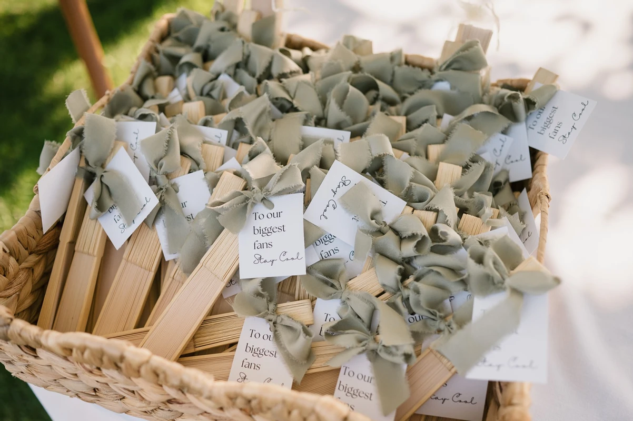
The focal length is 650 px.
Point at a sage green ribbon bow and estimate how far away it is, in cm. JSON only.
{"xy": [503, 313], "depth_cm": 42.5}
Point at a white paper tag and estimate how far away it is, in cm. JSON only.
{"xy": [336, 212], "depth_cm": 49.8}
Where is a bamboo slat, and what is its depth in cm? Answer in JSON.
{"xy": [222, 328], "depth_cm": 51.4}
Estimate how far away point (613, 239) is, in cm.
64.5
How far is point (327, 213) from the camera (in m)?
0.499
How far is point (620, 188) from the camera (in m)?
0.672
